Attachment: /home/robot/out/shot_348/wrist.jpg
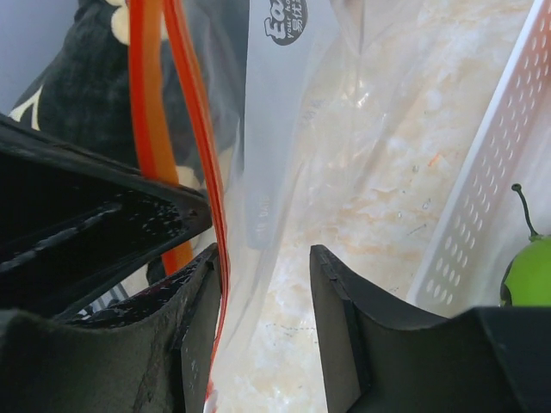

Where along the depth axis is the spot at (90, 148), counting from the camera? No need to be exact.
420 millimetres
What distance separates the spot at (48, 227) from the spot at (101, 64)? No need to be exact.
392 millimetres
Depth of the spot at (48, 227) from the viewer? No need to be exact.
101 millimetres
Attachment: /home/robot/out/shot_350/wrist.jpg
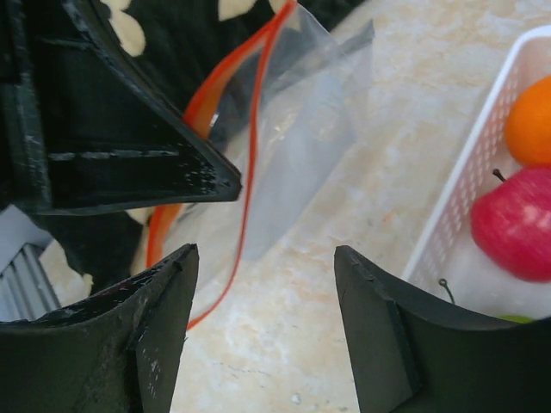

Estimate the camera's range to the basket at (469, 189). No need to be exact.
259 millimetres
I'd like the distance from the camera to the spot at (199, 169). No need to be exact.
151 millimetres
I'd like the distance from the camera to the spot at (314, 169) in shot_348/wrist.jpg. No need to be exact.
394 millimetres
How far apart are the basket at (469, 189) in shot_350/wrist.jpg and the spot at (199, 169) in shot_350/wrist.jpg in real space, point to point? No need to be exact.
213 millimetres
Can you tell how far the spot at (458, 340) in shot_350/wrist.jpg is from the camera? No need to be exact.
54 millimetres
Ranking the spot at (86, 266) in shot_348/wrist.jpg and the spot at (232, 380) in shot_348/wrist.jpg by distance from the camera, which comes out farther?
The spot at (232, 380) in shot_348/wrist.jpg
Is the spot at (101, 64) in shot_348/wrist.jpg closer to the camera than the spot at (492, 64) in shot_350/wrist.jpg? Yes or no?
No
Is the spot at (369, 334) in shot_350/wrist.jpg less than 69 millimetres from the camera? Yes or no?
No
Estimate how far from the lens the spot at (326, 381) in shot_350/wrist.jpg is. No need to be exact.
292 millimetres
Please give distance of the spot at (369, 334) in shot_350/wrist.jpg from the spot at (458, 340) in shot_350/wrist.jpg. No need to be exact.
49 millimetres
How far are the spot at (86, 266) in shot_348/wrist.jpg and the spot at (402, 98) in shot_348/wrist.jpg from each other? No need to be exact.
345 millimetres
